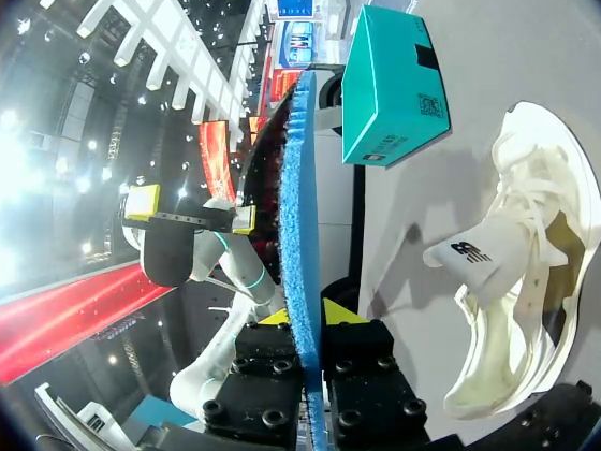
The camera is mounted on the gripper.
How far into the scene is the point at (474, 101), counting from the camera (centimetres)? Depth: 22.3 cm.
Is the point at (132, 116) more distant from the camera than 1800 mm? yep
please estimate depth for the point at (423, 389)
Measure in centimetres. Depth: 32.3 cm.
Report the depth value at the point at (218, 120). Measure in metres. The depth is 5.769 m.
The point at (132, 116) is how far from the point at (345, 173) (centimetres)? Around 472.3 cm, point to point.
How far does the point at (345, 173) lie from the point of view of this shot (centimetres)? Close to 259.0 cm.
